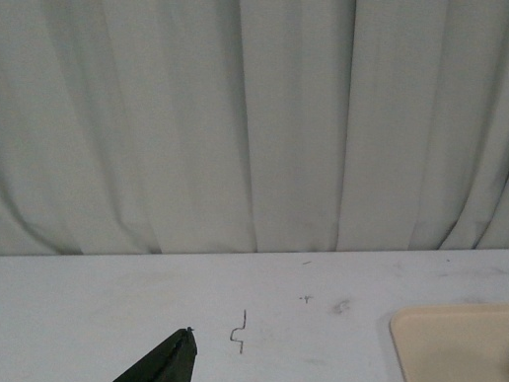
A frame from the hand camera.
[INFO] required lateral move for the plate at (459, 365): right
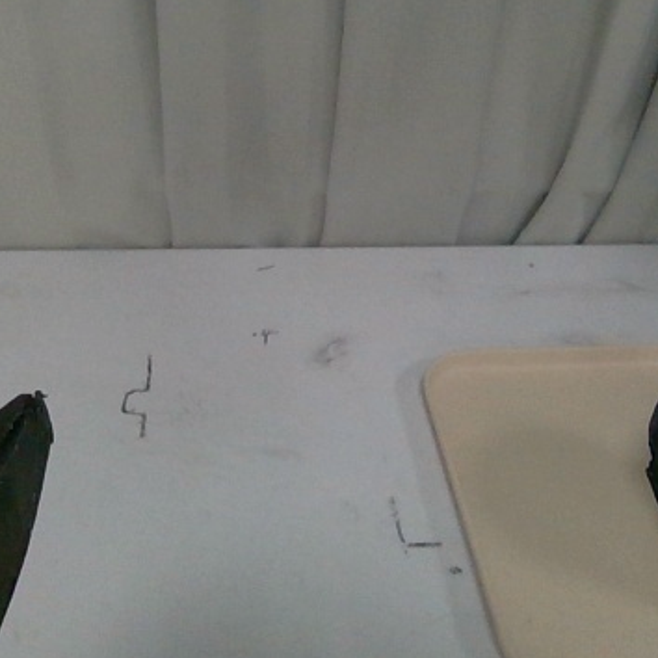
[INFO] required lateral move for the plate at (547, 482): right
